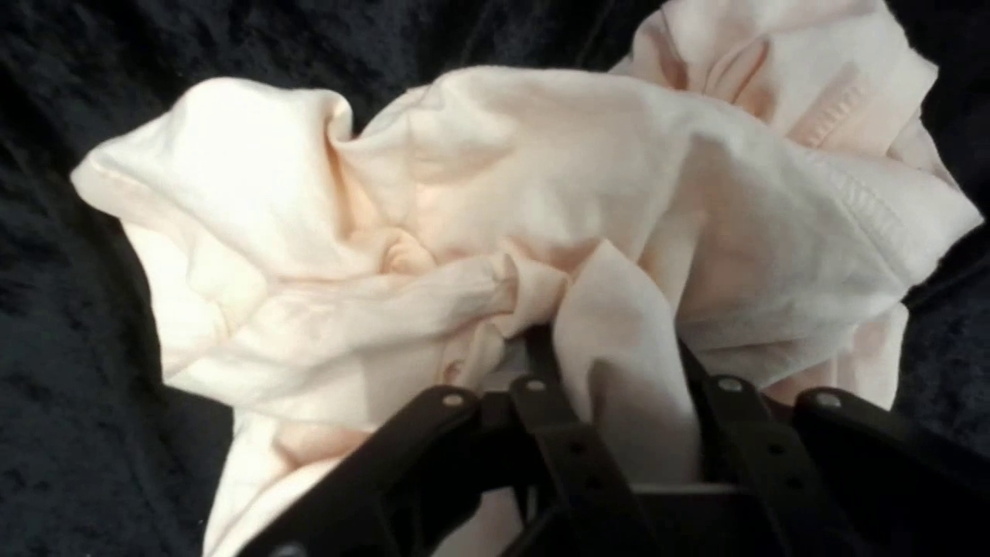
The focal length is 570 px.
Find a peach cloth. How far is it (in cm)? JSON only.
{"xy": [702, 194], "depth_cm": 13.9}
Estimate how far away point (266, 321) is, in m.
0.147
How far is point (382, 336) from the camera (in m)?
0.142
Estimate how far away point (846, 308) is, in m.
0.144
